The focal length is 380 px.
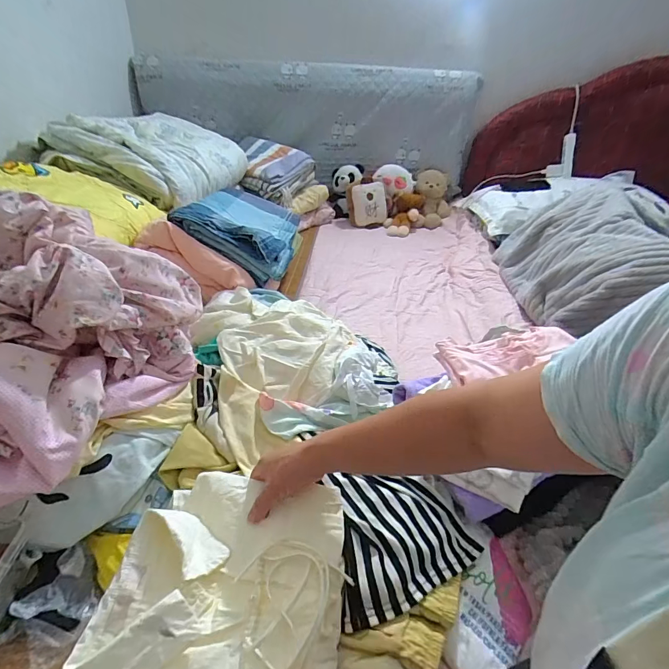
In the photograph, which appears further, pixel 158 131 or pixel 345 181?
pixel 345 181

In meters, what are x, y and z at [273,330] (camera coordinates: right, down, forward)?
(-0.123, -0.009, 0.765)

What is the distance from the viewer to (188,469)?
57.1 centimetres

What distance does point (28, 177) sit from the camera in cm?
81.9

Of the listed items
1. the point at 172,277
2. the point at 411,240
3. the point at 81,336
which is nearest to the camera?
the point at 81,336

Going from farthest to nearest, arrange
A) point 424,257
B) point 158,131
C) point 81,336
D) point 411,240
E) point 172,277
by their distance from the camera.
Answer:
point 411,240
point 424,257
point 158,131
point 172,277
point 81,336

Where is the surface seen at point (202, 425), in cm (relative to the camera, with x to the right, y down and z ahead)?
(-21.3, 14.6, 61.8)

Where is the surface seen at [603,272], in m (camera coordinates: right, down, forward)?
(0.576, -0.134, 0.833)

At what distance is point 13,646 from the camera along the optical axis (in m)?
0.435

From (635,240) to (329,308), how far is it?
738mm

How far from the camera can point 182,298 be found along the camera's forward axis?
0.643m

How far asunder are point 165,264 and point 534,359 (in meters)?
0.617

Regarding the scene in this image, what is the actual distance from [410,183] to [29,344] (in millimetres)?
1678

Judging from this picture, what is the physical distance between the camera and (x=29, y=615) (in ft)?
1.414

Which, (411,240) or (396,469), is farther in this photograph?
(411,240)

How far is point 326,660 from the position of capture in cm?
38.5

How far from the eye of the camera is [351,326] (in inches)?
40.66

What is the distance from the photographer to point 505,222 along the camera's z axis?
56.35 inches

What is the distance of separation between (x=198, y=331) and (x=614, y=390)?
0.688 metres

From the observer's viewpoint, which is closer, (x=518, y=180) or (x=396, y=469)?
(x=396, y=469)

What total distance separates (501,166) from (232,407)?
167.4 centimetres

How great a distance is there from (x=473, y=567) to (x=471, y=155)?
1.796 meters

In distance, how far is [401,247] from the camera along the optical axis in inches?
61.63
